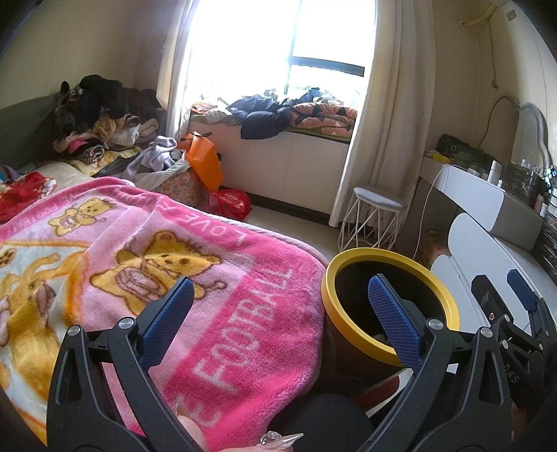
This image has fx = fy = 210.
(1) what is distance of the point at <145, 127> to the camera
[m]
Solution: 1.41 m.
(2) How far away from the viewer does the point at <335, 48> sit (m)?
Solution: 1.61 m.
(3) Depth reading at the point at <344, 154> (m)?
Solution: 1.40 m.
